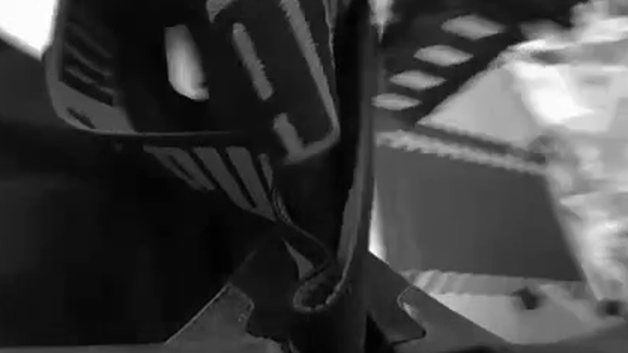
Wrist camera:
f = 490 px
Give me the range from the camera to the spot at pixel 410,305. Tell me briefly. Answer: 2.7 inches from the camera.
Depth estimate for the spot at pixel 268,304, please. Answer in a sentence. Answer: The depth is 2.7 inches.
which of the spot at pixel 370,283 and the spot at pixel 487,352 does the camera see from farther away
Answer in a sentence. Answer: The spot at pixel 370,283 is farther.
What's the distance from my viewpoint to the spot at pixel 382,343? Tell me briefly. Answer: Estimated at 2.5 inches.
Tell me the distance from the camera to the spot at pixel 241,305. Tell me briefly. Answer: 2.7 inches or so.
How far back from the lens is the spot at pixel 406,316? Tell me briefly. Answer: Roughly 2.6 inches.
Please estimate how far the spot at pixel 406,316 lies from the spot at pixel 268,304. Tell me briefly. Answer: Around 0.7 inches.
